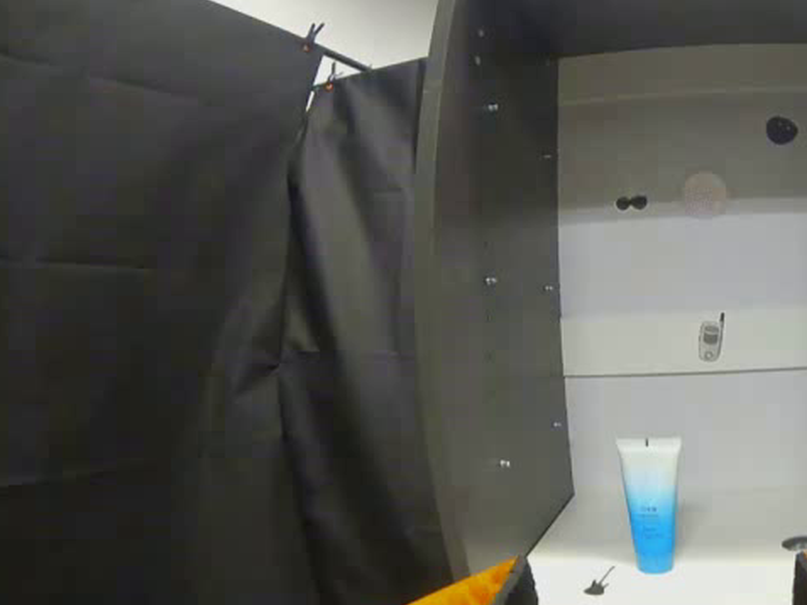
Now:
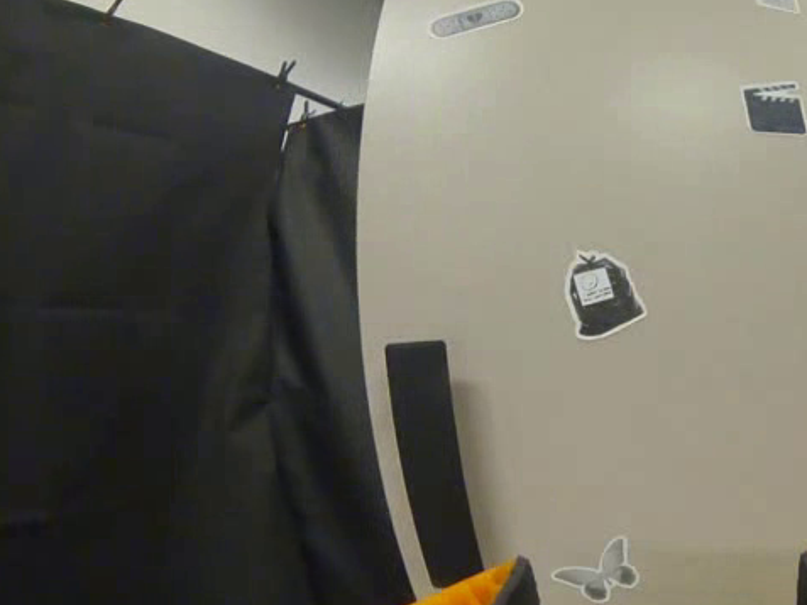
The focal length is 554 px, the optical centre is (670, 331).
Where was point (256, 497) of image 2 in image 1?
[260, 466]
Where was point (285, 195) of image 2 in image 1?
[307, 156]
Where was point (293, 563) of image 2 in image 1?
[296, 536]
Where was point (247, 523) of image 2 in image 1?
[250, 493]
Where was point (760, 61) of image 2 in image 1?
moved
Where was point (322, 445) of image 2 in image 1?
[332, 413]
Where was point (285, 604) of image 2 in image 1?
[285, 578]
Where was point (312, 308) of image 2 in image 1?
[329, 270]
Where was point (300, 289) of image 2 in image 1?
[318, 251]
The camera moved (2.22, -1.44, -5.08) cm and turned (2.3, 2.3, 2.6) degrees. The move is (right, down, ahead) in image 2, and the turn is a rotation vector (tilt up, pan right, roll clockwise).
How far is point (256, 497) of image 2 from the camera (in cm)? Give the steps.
Match in image 1: (260, 466)
Lens distortion: too large to triangulate
Depth by eye ≈ 77.4 cm
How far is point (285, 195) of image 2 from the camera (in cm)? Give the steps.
Match in image 1: (307, 156)
Lens distortion: too large to triangulate
Depth by eye ≈ 100.9 cm
